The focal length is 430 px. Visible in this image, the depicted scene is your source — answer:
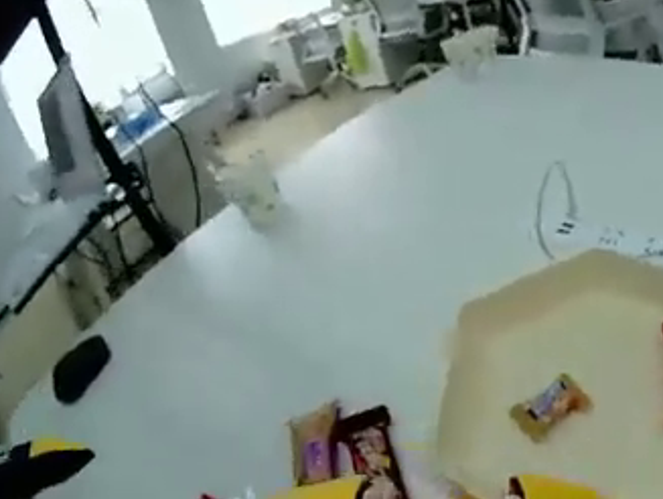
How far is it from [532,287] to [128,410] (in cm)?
39.0

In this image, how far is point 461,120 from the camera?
0.617m

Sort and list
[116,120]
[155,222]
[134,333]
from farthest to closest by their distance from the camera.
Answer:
[116,120]
[155,222]
[134,333]

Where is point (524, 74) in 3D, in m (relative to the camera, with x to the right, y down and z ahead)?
(0.351, -0.349, 0.719)

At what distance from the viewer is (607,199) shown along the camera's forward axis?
35.0 centimetres

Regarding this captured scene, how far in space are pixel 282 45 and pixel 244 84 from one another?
27.21 inches

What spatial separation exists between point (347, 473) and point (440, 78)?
0.824 metres

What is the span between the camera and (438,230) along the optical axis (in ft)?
1.342

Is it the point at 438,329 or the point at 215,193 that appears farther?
the point at 215,193

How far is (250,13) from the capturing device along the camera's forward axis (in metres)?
4.484

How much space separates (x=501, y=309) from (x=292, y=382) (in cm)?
16.9

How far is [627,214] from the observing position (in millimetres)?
324

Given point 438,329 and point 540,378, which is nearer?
point 540,378

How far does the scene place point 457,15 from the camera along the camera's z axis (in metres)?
3.214

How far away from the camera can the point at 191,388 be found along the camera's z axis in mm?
368

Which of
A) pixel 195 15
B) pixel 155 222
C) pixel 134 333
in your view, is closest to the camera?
pixel 134 333

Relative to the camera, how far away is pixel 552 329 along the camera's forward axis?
25.8cm

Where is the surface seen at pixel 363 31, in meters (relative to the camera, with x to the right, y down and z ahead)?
(0.189, -1.945, 3.488)

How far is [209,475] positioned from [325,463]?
11.0 cm

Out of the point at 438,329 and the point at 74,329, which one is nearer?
the point at 438,329

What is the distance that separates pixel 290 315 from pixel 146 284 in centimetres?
29.4

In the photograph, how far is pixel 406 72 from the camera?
143.71 inches

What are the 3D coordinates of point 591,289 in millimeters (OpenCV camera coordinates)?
(183, 27, 264)
